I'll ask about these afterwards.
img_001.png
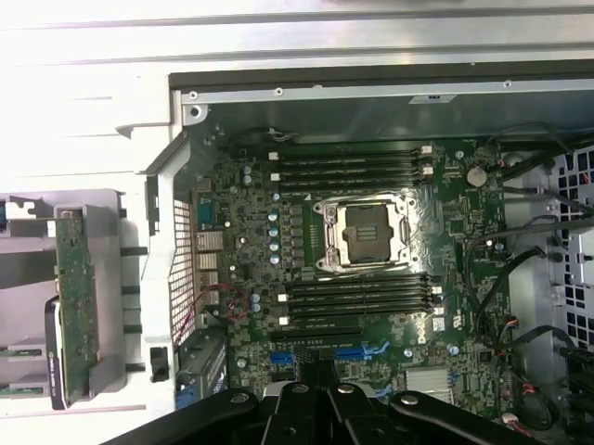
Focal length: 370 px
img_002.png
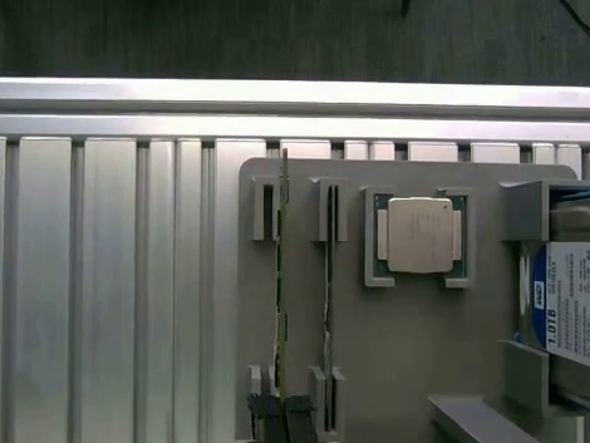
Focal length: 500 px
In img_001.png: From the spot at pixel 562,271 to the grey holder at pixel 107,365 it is 46.5 centimeters.
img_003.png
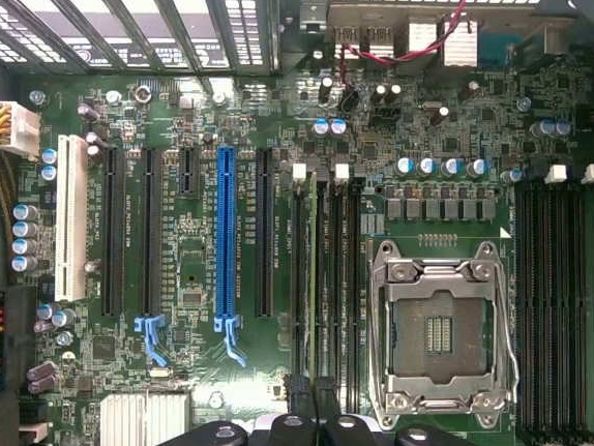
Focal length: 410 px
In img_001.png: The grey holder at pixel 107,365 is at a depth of 35.5 centimeters.
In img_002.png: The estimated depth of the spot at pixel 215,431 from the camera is 29.3 centimeters.
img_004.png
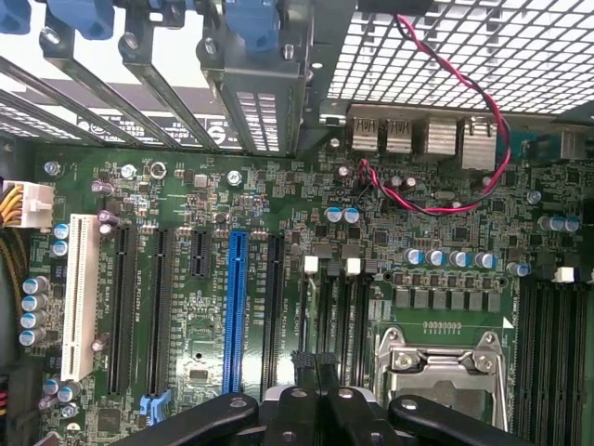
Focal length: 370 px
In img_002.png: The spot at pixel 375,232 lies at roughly 29.2 centimeters from the camera.
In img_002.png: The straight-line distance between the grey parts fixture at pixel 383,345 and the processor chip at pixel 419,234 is 7.0 centimeters.
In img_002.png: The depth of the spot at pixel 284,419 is 13.1 centimeters.
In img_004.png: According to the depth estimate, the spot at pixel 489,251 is 20.9 centimeters from the camera.
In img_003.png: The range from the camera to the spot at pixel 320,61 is 23.0 centimeters.
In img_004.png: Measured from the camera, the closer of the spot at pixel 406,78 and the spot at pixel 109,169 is the spot at pixel 406,78.
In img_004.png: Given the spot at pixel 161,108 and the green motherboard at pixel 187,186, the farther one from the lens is the green motherboard at pixel 187,186.
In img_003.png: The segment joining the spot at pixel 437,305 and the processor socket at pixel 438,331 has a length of 1.4 centimeters.
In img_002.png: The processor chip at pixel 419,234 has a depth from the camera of 29.0 centimeters.
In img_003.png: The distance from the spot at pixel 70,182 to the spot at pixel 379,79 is 17.7 centimeters.
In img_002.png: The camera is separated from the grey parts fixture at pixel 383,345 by 29.8 centimeters.
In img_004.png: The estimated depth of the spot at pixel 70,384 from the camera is 19.7 centimeters.
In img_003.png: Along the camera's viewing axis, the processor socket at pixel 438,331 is 22.3 centimeters out.
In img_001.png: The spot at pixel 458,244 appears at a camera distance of 36.5 centimeters.
